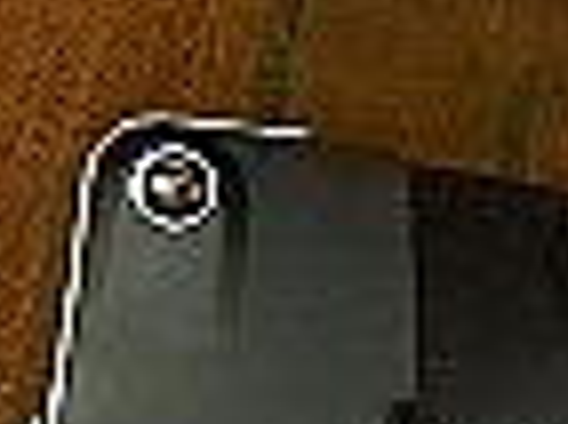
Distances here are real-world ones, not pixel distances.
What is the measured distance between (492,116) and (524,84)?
73 mm

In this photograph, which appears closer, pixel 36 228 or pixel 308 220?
pixel 308 220

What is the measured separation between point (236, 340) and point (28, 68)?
0.44 metres

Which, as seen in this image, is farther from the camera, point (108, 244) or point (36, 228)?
point (36, 228)

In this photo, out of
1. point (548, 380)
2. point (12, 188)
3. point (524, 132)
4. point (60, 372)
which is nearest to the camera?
point (60, 372)

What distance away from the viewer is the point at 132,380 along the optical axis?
0.44 meters

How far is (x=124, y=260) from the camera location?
46.2cm

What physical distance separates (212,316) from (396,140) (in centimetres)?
46.5

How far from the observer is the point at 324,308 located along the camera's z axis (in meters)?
0.48

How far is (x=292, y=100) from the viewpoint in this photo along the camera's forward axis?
834 millimetres

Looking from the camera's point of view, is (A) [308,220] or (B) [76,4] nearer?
(A) [308,220]

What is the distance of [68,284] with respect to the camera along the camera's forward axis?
45.5 centimetres

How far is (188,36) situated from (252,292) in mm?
429

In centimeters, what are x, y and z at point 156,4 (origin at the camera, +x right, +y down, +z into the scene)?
(-13.7, -22.7, 81.1)

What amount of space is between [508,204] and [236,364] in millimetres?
281

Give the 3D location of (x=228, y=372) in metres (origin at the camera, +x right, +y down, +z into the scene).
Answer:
(-0.034, 0.099, 0.455)

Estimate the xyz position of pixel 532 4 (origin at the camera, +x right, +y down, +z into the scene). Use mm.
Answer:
(340, -285, 966)

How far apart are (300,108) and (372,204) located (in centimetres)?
34.6

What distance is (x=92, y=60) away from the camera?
2.568ft

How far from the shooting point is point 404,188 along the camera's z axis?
52.3 centimetres

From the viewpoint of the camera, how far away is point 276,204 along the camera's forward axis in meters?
0.49

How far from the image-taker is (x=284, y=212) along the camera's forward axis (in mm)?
494

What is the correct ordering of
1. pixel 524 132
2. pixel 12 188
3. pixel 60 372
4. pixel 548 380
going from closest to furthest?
pixel 60 372 → pixel 548 380 → pixel 12 188 → pixel 524 132
